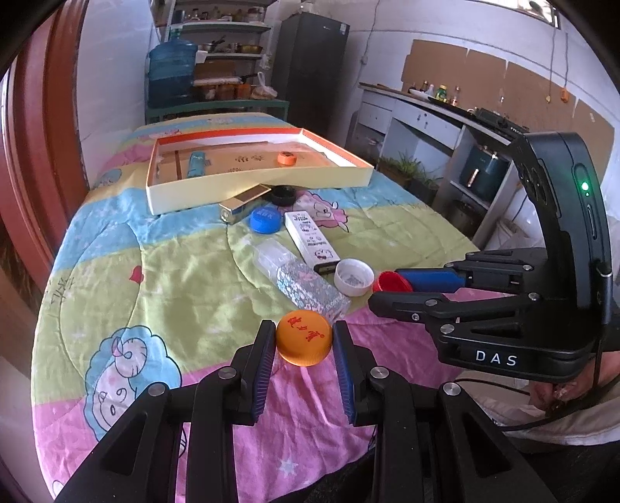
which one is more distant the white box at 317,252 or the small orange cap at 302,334 The white box
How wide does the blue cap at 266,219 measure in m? Roughly 0.029 meters
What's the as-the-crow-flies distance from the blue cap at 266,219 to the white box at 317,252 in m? Roughly 0.059 meters
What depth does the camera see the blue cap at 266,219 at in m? Roughly 0.212 meters
